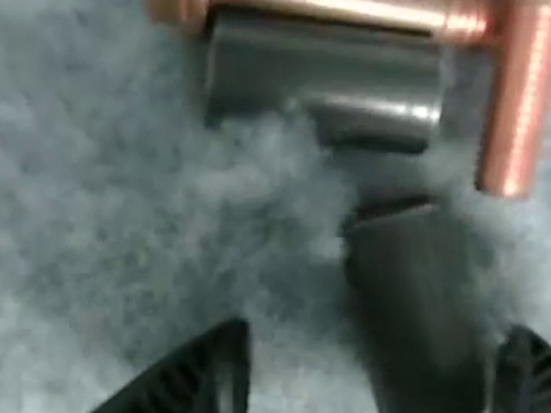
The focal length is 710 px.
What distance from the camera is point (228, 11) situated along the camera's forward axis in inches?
4.01

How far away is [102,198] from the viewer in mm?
115

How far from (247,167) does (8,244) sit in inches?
1.57

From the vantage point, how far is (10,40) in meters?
0.114

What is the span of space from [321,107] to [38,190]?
4.8 centimetres

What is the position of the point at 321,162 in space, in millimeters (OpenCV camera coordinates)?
(7, -7, 116)

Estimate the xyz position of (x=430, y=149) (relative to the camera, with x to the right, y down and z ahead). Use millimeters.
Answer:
(26, -9, 116)

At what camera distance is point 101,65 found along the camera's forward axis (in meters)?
0.114

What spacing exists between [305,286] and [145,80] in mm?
42

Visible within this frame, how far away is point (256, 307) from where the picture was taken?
0.382ft

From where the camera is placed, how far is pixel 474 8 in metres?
0.106

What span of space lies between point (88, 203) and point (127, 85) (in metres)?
0.020

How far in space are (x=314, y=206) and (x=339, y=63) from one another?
26 millimetres

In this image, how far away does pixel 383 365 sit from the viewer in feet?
0.359

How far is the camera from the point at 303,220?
0.116 m

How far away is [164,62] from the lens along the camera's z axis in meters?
0.114

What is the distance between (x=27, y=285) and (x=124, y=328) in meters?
0.017

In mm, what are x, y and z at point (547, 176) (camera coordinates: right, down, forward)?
(45, -5, 117)
